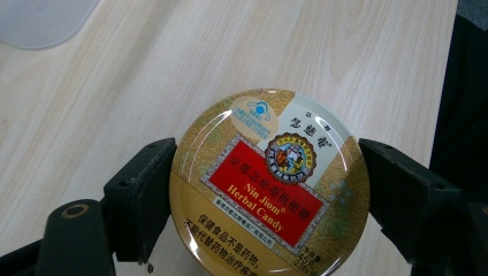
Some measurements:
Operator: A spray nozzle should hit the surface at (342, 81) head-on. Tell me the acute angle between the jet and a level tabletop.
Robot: ~90 deg
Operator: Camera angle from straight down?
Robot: ~14 deg
